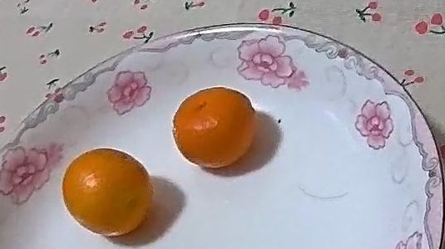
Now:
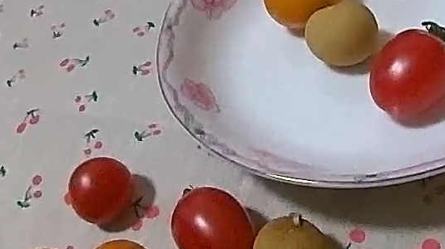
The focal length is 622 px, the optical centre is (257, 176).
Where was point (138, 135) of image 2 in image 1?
out of view
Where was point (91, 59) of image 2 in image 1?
out of view
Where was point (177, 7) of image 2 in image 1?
out of view
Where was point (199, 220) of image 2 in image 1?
out of view
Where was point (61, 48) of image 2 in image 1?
out of view
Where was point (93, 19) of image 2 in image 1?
out of view
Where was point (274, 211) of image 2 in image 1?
out of view
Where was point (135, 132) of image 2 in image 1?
out of view
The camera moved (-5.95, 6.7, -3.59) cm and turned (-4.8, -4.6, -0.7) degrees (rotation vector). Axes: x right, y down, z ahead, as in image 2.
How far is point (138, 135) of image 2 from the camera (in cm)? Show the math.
In image 1: out of view, so can't triangulate
Estimated depth ~ 29.4 cm
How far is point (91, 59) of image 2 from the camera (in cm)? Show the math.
In image 1: out of view, so can't triangulate
Estimated depth ~ 33.9 cm
